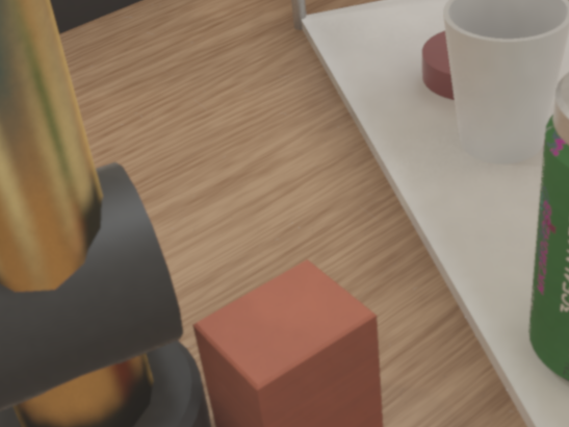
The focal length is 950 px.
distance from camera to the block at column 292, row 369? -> 36.6 centimeters
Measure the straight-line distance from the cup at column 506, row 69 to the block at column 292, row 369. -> 23.2 centimeters
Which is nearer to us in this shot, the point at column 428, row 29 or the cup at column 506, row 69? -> the cup at column 506, row 69
